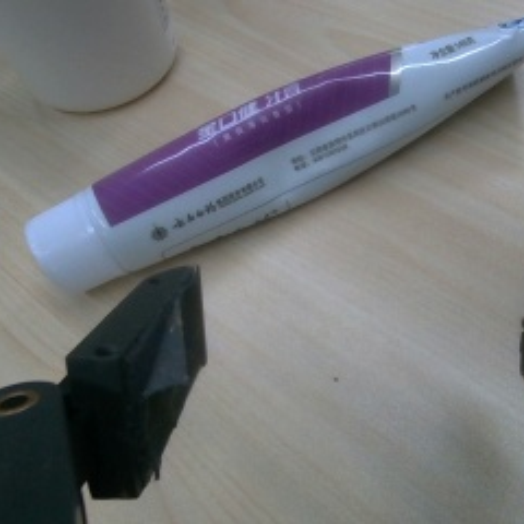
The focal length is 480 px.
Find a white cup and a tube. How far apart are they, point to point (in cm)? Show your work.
White cup: pixel (88, 49), depth: about 18.2 cm
Tube: pixel (287, 147), depth: about 15.4 cm
Offset in the image plane: about 9.1 cm
Depth offset = 18.2 - 15.4 = 2.8 cm
Distance = sqrt(offset in the image plane^2 + depth offset^2) = sqrt(9.1^2 + 2.8^2) = 9.5 cm
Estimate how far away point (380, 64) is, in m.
0.159
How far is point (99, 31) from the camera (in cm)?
17.9
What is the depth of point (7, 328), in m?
0.154
